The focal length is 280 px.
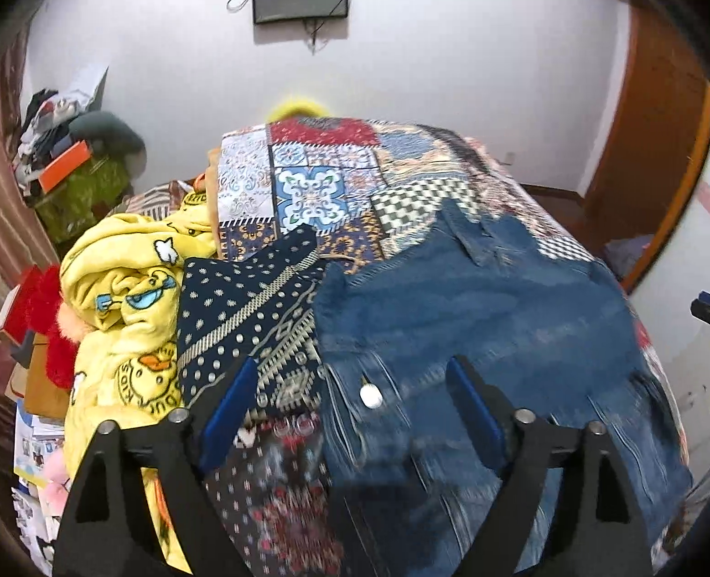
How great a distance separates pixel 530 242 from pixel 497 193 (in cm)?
22.1

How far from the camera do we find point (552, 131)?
126.0 cm

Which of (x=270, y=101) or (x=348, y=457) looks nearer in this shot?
(x=348, y=457)

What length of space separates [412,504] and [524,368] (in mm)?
177

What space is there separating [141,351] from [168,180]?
1.38 metres

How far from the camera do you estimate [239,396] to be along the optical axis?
87 millimetres

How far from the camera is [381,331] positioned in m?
0.27

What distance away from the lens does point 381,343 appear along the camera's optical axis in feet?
0.86

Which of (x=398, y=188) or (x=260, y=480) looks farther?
(x=398, y=188)

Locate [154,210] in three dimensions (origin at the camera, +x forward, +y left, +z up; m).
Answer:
(0.649, 0.591, 0.230)

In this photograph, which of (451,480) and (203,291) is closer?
(451,480)

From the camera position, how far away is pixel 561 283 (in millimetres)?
327

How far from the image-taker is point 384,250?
1.337ft

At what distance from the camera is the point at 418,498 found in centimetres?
17.1

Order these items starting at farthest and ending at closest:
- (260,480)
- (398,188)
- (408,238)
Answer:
(398,188), (408,238), (260,480)

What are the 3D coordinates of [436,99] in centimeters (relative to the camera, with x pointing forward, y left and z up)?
(113.6, -41.1, 94.7)

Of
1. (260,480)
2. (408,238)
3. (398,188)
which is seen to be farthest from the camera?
(398,188)

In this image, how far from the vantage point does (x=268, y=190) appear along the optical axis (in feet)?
1.48

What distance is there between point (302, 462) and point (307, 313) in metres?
0.17

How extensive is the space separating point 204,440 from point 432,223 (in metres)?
0.37

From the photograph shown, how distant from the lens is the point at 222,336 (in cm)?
29.2

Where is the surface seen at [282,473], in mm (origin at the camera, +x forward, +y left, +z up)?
(212, 66, -171)

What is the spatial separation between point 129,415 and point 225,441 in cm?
26.9
